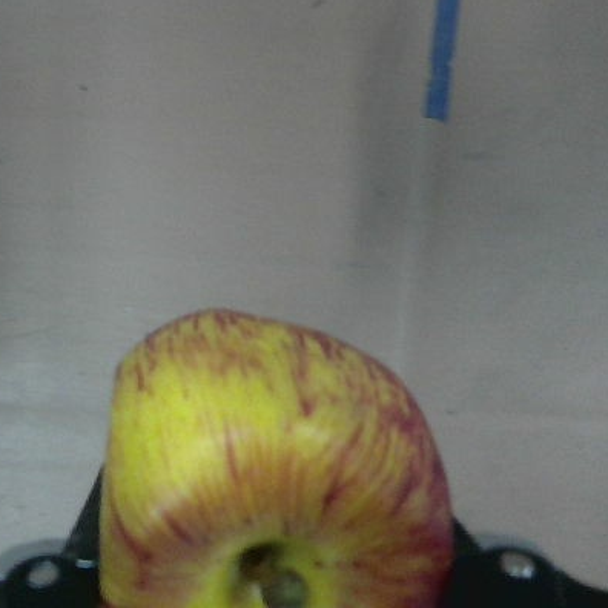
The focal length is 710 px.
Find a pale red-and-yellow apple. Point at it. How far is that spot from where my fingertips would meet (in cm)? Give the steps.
Where the fingertips would meet: at (254, 498), depth ≈ 16.0 cm
Pale red-and-yellow apple: at (275, 478), depth ≈ 11.0 cm
Ahead = object depth - fingertip depth = 11.0 - 16.0 = -5.0 cm
Right of the fingertips ≈ -0.1 cm
Down from the fingertips ≈ -2.1 cm
Total distance = √(ahead² + right² + down²) = √((-5.0)² + (-0.1)² + (-2.1)²) = 5.4 cm
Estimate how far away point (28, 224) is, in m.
0.310
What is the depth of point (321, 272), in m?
0.313
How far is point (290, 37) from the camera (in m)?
0.302
